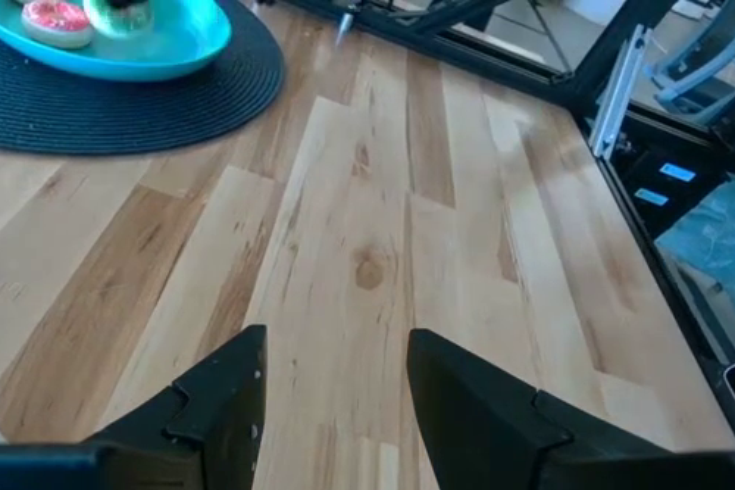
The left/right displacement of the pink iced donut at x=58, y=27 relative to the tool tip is 192 mm left.
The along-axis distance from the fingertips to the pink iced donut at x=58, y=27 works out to 286 mm.
